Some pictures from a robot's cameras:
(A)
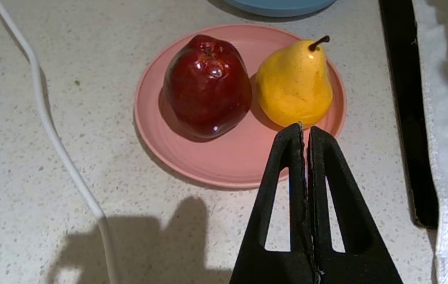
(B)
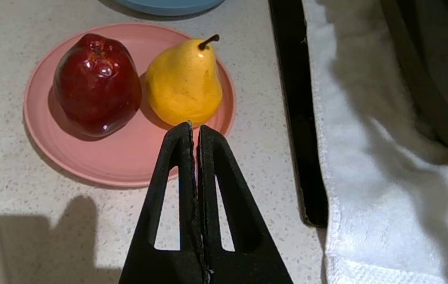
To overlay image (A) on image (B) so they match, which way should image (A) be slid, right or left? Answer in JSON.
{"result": "left"}
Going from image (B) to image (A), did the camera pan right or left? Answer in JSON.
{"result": "left"}
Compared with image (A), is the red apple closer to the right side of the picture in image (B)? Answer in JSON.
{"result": "no"}
